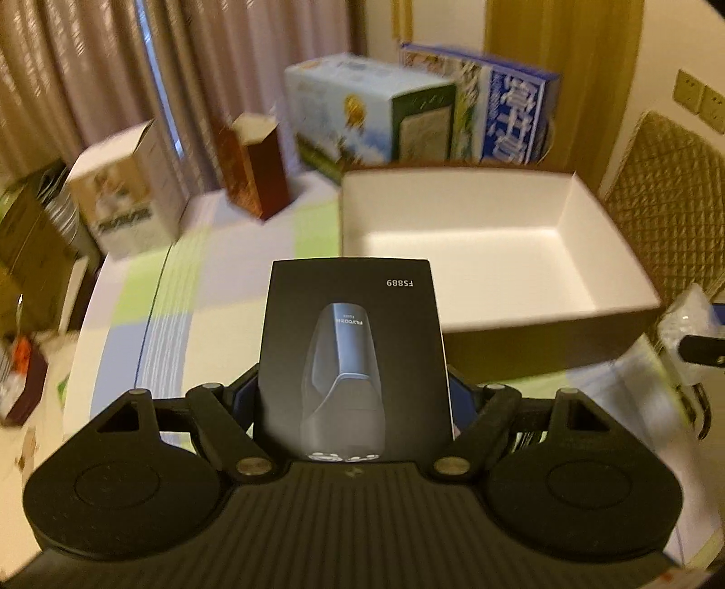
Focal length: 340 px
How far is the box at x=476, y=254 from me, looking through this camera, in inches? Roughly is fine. 18 in
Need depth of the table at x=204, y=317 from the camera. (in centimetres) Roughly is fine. 41 cm
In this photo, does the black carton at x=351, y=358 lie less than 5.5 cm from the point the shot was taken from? no
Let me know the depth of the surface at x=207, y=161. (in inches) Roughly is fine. 51 in
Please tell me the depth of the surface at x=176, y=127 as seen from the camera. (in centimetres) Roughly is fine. 111 cm
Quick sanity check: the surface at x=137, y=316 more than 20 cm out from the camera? yes
